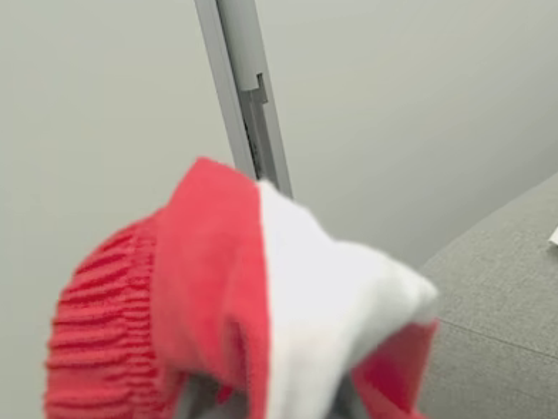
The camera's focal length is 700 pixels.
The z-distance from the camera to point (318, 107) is eighty-seven centimetres.
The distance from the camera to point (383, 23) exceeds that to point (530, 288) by thirty-eight centimetres.
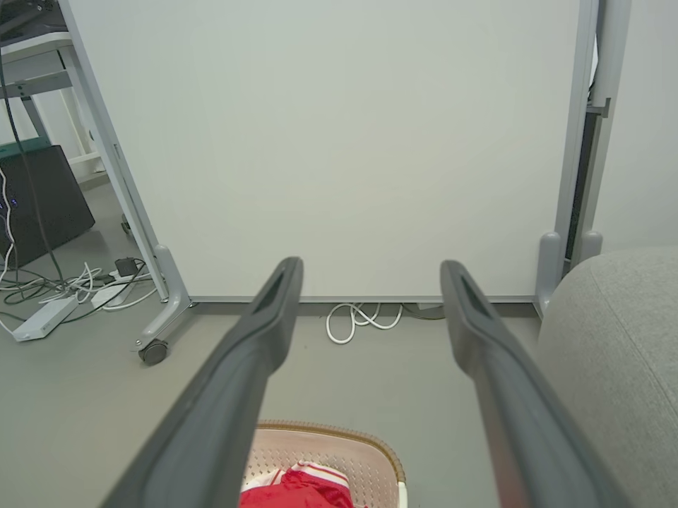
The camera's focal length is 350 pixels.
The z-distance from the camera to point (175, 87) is seventy-four centimetres.
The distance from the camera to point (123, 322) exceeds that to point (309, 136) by forty centimetres.
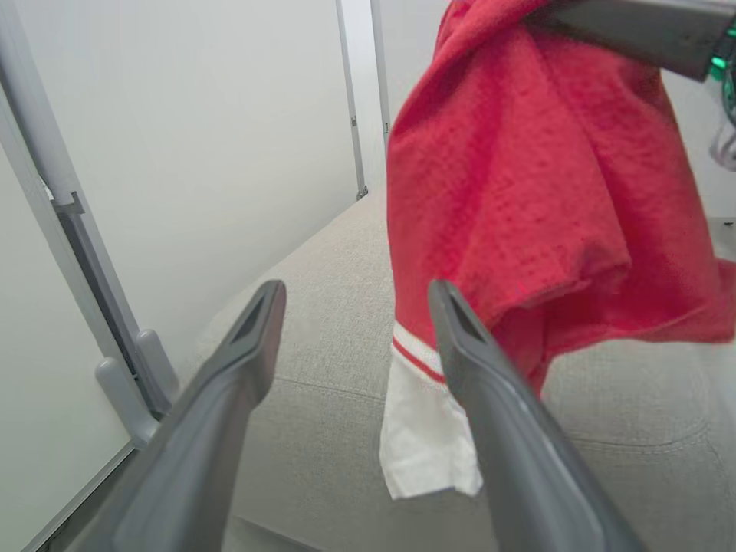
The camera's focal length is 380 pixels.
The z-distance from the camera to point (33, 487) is fifty-one centimetres.
